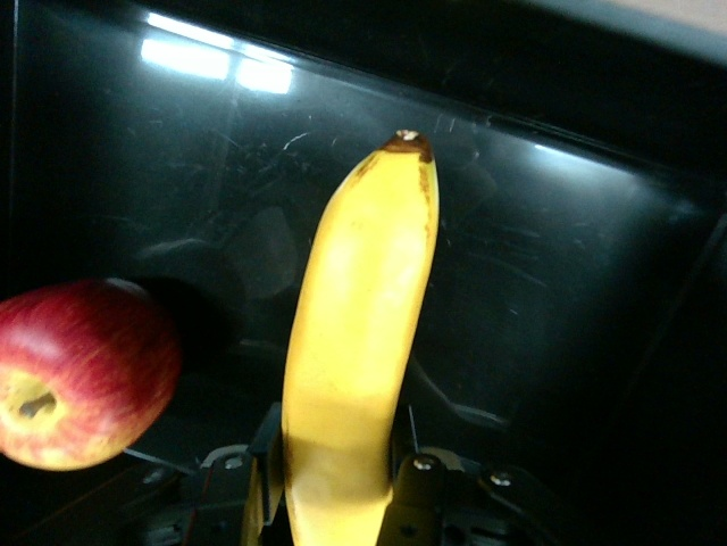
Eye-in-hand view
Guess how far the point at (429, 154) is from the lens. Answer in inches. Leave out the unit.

5.1

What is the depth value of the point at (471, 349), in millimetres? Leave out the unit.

201

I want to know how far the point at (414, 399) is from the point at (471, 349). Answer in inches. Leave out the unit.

1.5

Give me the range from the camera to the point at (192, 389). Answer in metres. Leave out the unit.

0.225

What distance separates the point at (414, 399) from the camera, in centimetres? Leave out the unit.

21.2

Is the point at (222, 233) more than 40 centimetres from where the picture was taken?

no

